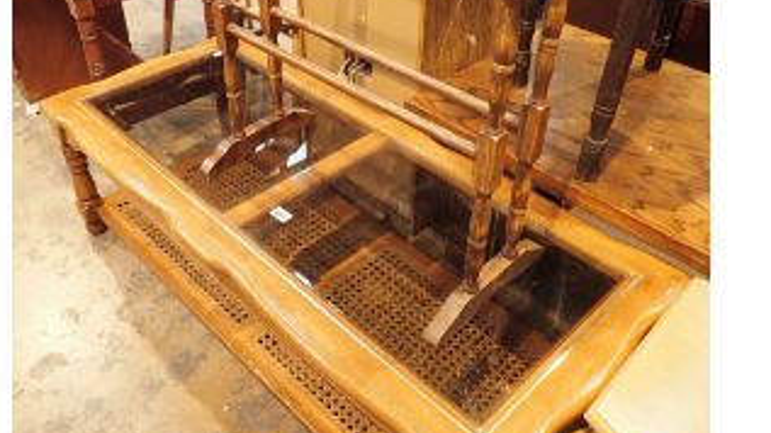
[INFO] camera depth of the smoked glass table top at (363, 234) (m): 1.46
